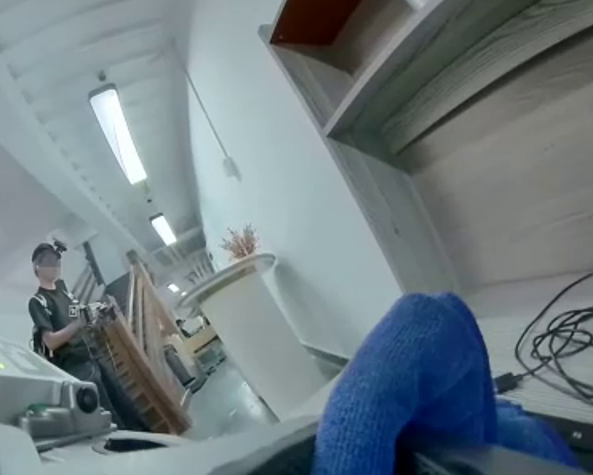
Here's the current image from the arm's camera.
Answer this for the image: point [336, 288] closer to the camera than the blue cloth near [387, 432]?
no
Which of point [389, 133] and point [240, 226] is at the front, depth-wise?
point [389, 133]
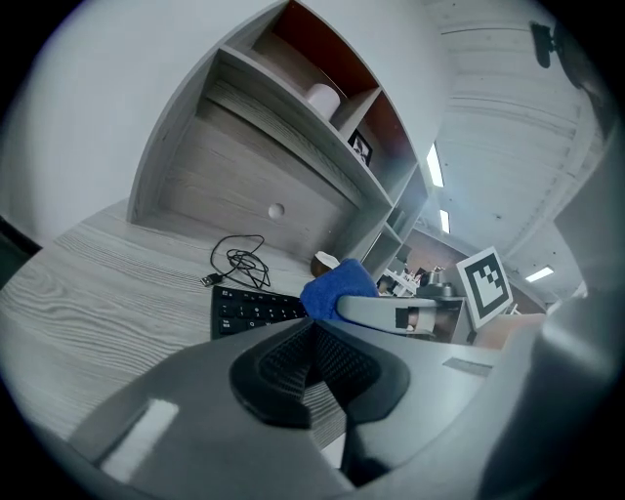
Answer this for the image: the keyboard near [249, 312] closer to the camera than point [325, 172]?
yes
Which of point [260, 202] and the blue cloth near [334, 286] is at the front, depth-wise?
the blue cloth near [334, 286]
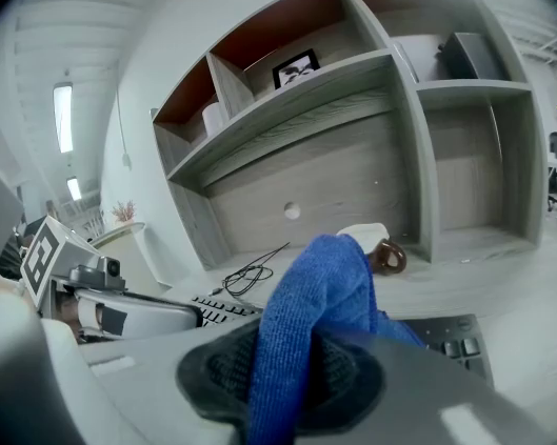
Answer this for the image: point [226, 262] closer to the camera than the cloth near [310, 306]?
no
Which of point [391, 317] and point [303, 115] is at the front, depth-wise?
point [391, 317]
